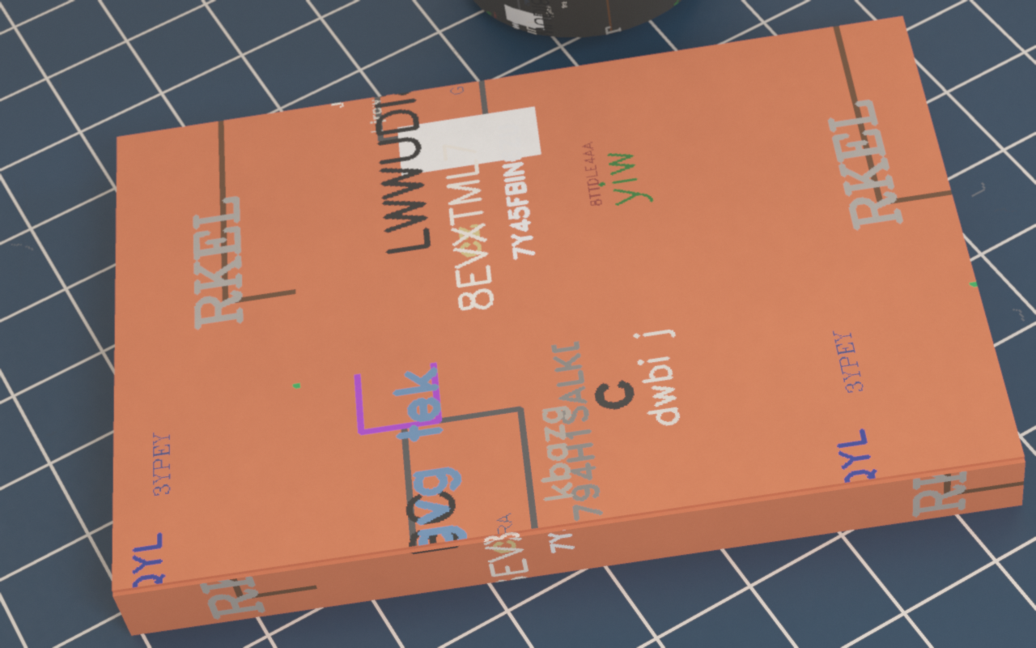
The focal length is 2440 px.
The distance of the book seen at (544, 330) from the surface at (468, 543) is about 64mm.
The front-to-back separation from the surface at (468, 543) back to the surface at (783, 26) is 116mm.
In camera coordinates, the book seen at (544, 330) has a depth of 605mm.
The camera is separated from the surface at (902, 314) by 595mm.
